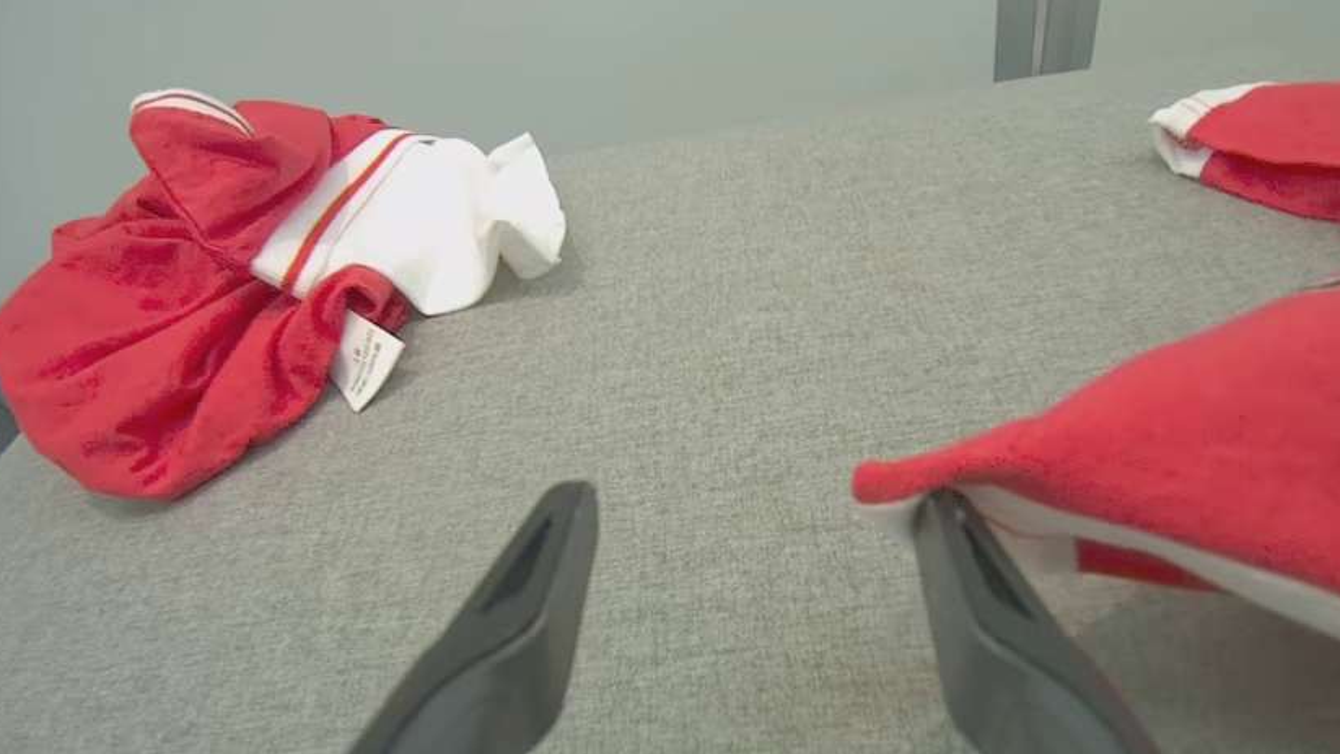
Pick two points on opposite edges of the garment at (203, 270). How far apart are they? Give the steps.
Actual size ≈ 17.1 cm
Endpoints: (6, 392), (420, 136)
Size in the image = √((420 - 6)² + (392 - 136)²) = 487 px
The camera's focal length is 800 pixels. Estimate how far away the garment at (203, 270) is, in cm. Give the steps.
Depth = focal length × actual size / size in the image = 800 × 17.1 / 487 = 28.1 cm
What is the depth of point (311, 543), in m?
0.210
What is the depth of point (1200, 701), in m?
0.143
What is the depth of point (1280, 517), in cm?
10.0
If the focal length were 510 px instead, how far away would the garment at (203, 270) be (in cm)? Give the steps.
Depth = focal length × actual size / size in the image = 510 × 17.1 / 487 = 17.9 cm
